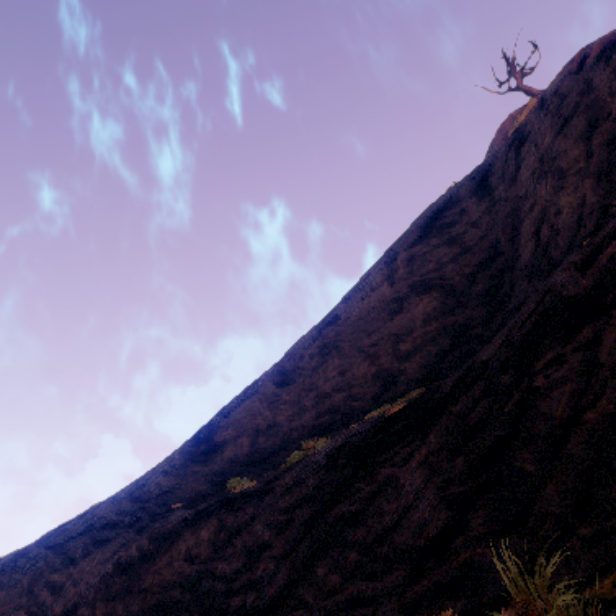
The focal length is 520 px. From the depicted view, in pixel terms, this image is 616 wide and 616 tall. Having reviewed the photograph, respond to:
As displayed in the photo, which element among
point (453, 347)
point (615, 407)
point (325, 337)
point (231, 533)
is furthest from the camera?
point (325, 337)

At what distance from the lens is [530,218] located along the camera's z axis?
11260 millimetres

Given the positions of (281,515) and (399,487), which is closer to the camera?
(399,487)

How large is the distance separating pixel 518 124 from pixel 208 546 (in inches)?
513

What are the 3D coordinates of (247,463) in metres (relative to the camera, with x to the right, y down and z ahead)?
(-1.57, 4.17, 13.43)

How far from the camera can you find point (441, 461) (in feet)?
20.3

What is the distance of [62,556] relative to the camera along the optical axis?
12.9 m

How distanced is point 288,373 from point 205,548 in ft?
22.0

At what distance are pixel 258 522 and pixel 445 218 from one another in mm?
9859

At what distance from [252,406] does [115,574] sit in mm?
6142

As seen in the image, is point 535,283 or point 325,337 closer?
point 535,283

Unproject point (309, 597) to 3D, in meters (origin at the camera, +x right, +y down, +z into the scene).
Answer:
(0.03, 3.68, 6.17)

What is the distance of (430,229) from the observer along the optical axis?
15.2 meters

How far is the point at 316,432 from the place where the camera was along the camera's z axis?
13031mm

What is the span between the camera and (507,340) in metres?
6.66

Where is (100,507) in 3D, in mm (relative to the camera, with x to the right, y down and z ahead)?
(-6180, 6038, 15161)

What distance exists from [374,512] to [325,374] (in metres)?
8.03

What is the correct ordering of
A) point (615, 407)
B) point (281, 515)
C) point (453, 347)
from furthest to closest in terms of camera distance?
1. point (453, 347)
2. point (281, 515)
3. point (615, 407)

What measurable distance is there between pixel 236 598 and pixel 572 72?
11980mm

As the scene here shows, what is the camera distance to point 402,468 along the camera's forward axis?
274 inches

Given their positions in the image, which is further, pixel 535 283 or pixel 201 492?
pixel 201 492

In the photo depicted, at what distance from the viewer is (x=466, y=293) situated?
12.7 m

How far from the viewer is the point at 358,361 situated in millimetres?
13961
